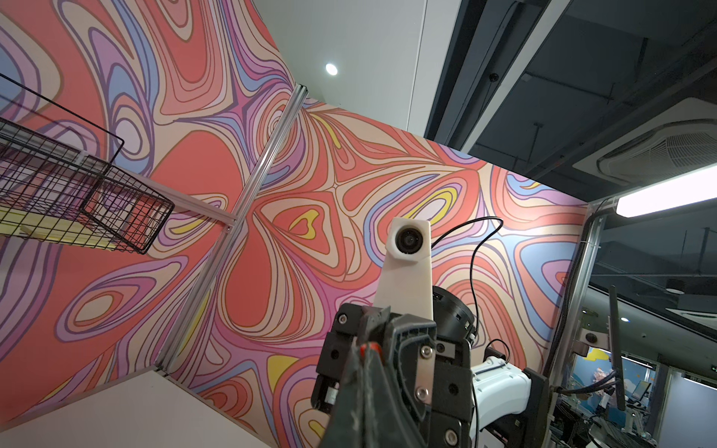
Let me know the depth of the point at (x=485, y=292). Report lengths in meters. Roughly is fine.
0.74 m, roughly.
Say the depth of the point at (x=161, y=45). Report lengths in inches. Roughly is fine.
Depth: 19 in.
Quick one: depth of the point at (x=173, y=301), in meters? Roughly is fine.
0.74 m.
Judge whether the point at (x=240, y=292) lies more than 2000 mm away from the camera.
No.
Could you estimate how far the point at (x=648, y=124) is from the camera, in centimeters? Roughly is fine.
Looks like 176 cm.
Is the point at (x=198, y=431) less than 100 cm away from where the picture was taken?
Yes.
